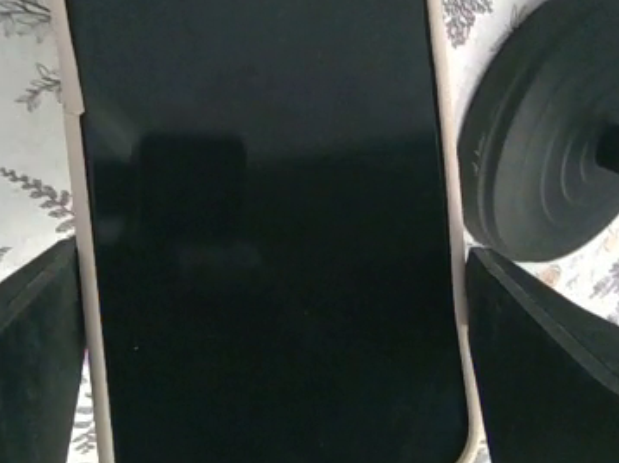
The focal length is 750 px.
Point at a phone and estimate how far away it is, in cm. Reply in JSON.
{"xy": [251, 25], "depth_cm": 14.0}
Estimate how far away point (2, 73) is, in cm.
16.5
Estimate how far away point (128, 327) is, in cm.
13.4
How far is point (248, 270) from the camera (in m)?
0.138
